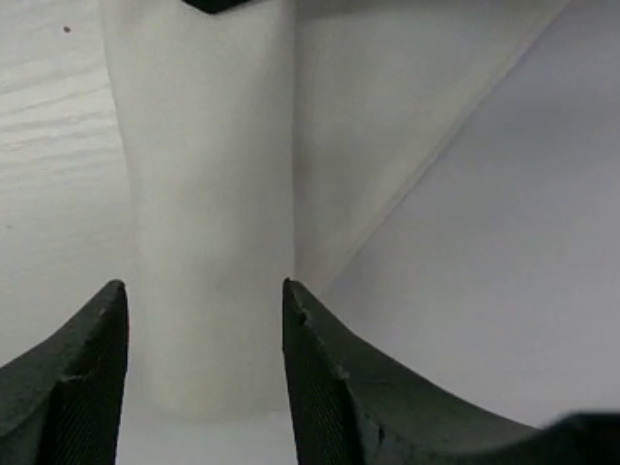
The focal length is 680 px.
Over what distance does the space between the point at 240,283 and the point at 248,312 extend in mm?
13

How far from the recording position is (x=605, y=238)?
0.812 feet

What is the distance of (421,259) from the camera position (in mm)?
242

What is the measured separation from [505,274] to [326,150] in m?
0.079

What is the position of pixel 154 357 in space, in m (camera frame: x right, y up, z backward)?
(-0.056, -0.045, -0.237)

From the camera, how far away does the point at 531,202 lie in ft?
0.784

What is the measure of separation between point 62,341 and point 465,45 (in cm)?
16.0

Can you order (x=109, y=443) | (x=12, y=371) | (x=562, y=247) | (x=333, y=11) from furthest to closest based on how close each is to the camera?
(x=562, y=247)
(x=333, y=11)
(x=109, y=443)
(x=12, y=371)

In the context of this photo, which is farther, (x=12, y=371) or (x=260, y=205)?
(x=260, y=205)

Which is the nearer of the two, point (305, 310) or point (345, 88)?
point (305, 310)

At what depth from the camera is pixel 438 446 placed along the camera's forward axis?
66 millimetres

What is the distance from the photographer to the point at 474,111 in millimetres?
224

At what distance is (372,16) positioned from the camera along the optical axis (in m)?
0.209

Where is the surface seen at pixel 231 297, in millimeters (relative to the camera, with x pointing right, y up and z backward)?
(-27, -22, -228)

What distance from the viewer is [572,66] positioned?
8.77 inches

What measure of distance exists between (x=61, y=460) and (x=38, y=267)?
15.9 centimetres

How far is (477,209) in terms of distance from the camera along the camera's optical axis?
238mm

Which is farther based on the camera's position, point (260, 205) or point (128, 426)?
point (128, 426)

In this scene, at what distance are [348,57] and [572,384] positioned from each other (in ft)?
0.495

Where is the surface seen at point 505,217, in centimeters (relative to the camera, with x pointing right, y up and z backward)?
(6.5, 0.5, -24.0)

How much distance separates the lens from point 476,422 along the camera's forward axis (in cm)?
7.9

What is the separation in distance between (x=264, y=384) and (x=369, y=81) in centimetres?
11.5

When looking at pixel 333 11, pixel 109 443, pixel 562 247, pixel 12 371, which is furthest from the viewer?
pixel 562 247
